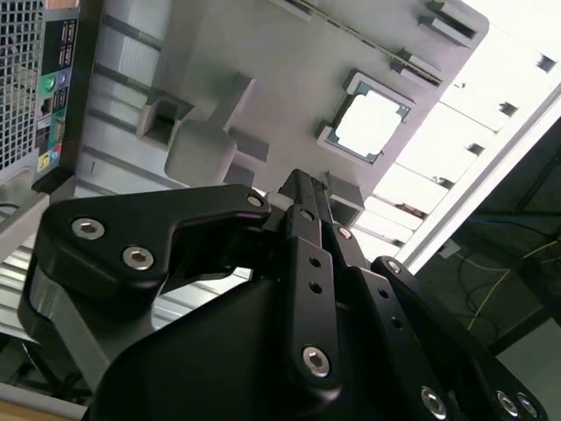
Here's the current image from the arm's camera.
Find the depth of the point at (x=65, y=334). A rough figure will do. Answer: About 3 in from the camera.
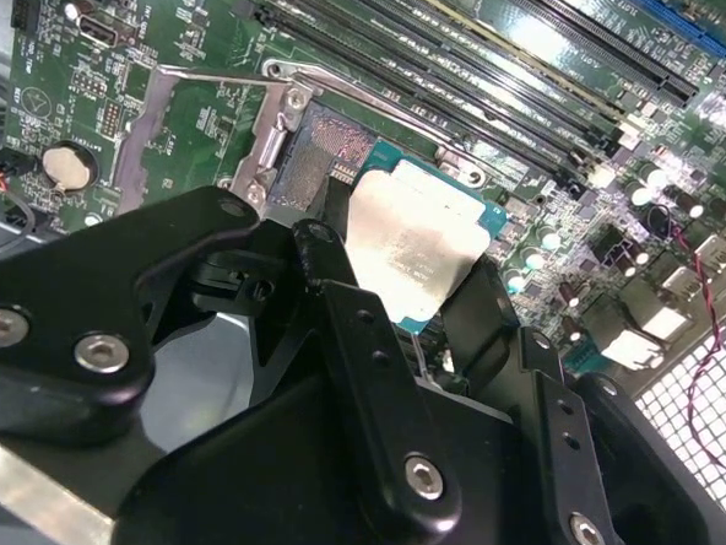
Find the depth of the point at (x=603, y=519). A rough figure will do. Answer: About 3 in from the camera.
